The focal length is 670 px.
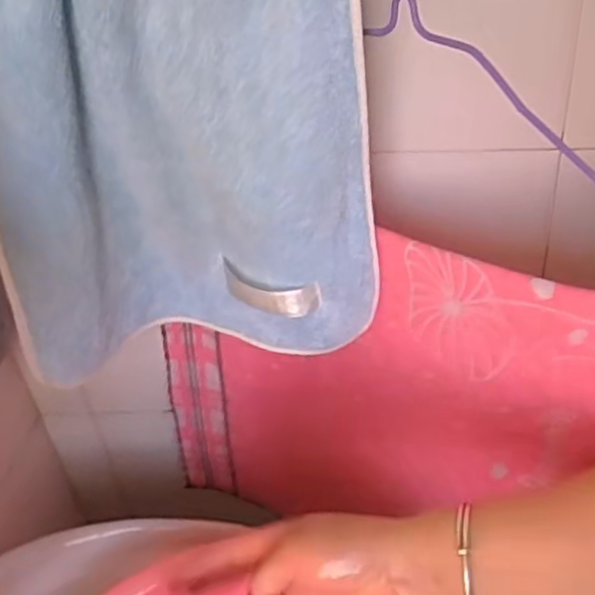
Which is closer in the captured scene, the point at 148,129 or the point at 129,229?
the point at 148,129

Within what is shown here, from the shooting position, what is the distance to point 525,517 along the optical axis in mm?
376

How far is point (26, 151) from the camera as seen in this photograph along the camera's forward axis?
425 mm

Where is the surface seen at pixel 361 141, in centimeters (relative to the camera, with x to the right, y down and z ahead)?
(4.3, -10.5, 43.7)

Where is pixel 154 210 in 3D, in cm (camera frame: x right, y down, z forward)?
(-10.3, -6.6, 50.7)

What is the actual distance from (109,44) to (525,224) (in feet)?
1.286

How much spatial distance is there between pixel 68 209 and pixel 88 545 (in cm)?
38.3

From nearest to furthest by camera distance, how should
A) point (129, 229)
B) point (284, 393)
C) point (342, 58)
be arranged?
1. point (342, 58)
2. point (129, 229)
3. point (284, 393)

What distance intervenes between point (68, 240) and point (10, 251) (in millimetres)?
35

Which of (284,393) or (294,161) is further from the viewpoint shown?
(284,393)

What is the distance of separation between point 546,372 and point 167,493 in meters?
0.600

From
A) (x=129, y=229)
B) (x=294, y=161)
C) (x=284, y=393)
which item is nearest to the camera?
(x=294, y=161)

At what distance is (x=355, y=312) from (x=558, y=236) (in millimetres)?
227

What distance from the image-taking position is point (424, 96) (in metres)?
0.538

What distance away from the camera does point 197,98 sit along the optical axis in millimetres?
436

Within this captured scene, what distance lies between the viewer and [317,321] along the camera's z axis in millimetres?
530

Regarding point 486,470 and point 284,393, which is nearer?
point 486,470

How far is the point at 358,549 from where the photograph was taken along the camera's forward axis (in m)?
0.405

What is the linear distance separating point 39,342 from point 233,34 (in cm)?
25.7

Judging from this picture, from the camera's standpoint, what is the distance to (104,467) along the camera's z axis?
900mm

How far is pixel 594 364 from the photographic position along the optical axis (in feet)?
1.396

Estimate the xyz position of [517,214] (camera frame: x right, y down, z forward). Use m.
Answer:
(0.207, -0.078, 0.602)

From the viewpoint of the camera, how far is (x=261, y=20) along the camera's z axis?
40.2cm
